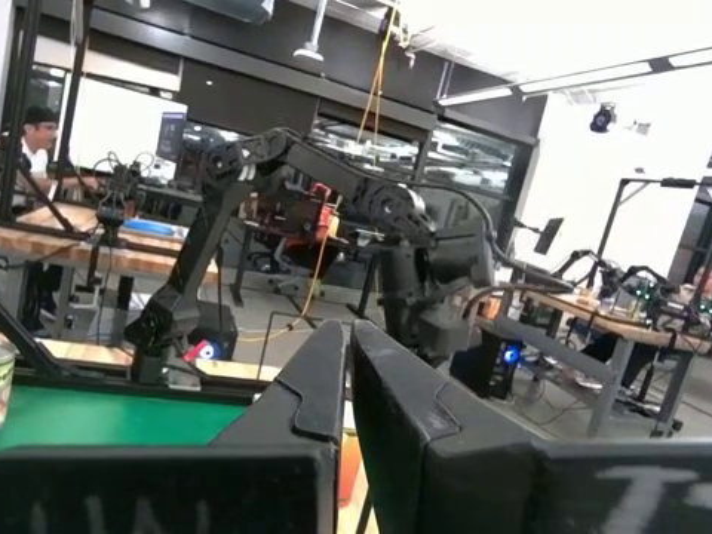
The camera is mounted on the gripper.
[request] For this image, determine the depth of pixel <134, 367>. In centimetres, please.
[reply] Approximately 72.4 centimetres
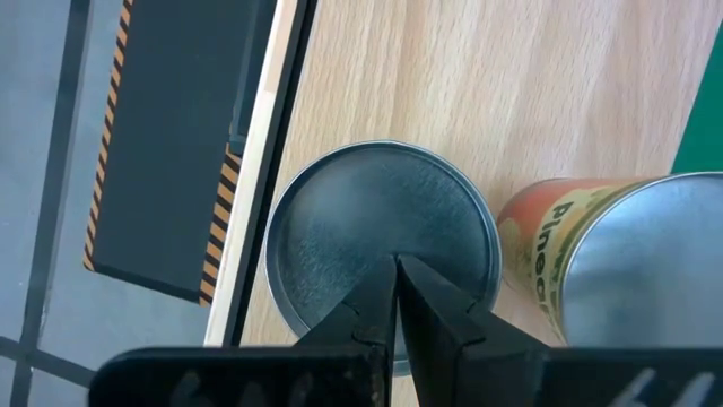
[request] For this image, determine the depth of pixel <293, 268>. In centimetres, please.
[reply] Approximately 12.4 centimetres
